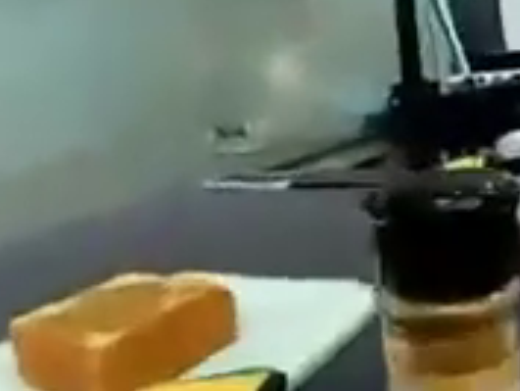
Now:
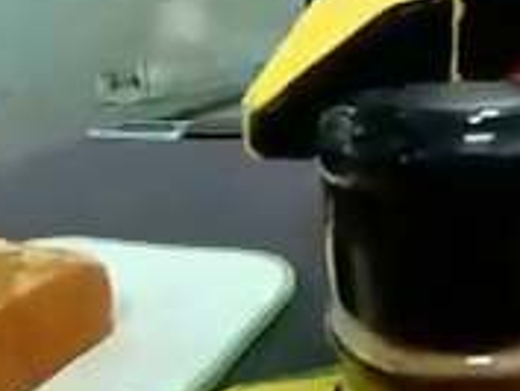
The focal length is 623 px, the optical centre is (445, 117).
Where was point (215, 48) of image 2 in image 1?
[320, 98]
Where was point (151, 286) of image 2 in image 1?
[267, 305]
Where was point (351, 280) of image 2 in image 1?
[385, 274]
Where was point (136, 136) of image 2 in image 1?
[248, 186]
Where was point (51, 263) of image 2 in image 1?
[188, 289]
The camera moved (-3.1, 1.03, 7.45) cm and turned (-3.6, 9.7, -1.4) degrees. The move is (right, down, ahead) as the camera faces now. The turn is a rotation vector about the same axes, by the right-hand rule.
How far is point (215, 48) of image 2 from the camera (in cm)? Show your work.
Match in image 1: (320, 98)
Lens distortion: too large to triangulate
Estimated depth ≈ 136.5 cm
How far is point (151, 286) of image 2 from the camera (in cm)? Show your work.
Match in image 1: (267, 305)
Lens distortion: too large to triangulate
Estimated depth ≈ 27.0 cm
